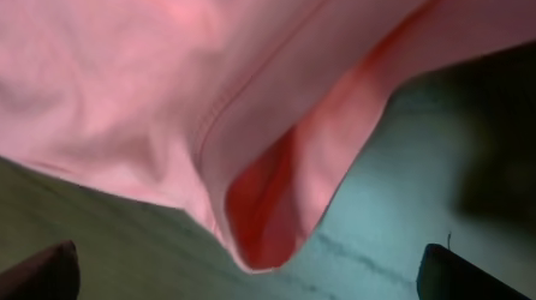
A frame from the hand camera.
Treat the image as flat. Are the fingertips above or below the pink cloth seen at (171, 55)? below
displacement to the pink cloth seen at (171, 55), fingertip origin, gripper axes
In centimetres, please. 2.8 centimeters left, 3.8 centimeters up, 6.7 centimeters forward
